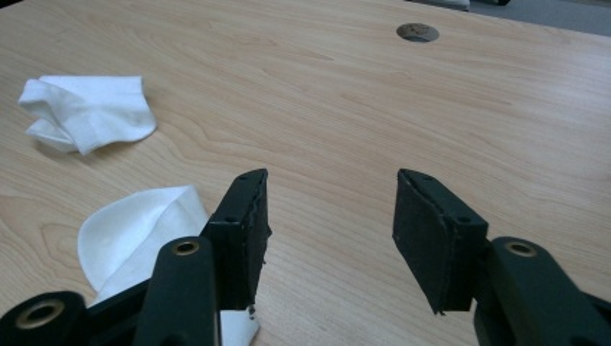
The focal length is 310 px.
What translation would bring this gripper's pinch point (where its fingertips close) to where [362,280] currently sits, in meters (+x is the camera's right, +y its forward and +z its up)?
(0.024, 0.067, -0.055)

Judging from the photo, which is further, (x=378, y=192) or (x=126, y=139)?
(x=126, y=139)

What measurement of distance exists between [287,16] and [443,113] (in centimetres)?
24.8

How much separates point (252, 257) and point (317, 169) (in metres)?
0.160

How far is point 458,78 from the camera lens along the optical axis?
30.6 centimetres

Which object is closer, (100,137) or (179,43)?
(100,137)

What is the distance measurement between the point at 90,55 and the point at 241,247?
1.300 ft

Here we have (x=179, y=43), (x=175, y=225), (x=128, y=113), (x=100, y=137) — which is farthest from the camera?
(x=179, y=43)

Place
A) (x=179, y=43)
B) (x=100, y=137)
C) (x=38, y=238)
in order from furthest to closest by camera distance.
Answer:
1. (x=179, y=43)
2. (x=100, y=137)
3. (x=38, y=238)

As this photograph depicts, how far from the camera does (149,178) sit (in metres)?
0.234

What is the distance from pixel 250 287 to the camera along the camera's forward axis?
75 millimetres

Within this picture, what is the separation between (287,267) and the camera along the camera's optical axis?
0.608 feet

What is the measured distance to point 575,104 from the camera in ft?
0.903

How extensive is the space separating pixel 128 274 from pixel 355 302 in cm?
12.2

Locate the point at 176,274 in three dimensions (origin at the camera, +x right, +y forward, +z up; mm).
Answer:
(-25, 60, -20)

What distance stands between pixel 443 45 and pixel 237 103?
23.8 cm

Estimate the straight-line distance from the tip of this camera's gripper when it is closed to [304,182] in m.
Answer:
0.115

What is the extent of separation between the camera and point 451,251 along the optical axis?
0.071 meters

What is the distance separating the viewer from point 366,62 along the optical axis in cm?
32.9

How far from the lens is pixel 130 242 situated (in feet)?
0.633

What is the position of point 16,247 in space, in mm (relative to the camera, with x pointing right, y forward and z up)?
(-184, 199, -48)

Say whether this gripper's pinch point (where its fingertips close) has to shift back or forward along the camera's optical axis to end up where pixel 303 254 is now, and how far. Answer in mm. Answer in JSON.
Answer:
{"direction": "forward", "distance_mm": 78}

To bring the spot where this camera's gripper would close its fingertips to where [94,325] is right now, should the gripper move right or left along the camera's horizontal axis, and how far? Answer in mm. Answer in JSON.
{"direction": "left", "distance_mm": 49}

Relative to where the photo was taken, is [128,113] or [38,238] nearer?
[38,238]

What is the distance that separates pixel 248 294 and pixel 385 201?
6.13 inches

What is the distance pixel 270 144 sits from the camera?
9.97 inches

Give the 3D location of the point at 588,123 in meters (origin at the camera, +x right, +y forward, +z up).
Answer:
(0.236, 0.259, 0.041)
